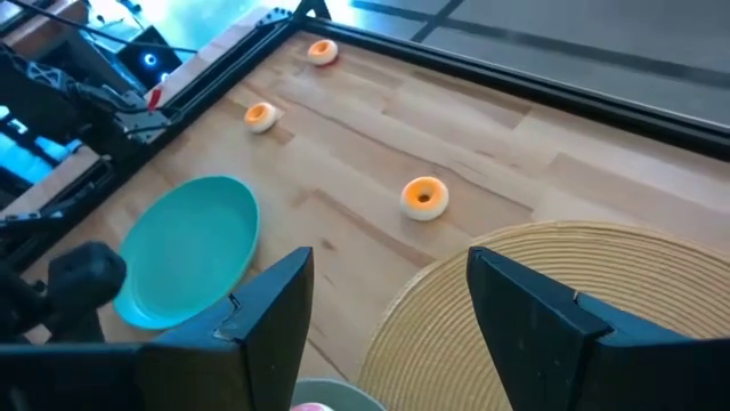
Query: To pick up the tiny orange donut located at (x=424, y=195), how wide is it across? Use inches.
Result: 1.9 inches
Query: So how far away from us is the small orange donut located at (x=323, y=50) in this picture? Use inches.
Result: 23.3 inches
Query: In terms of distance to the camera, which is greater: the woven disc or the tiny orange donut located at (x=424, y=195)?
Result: the tiny orange donut
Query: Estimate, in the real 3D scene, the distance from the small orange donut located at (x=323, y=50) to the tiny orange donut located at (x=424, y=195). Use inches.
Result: 13.2 inches
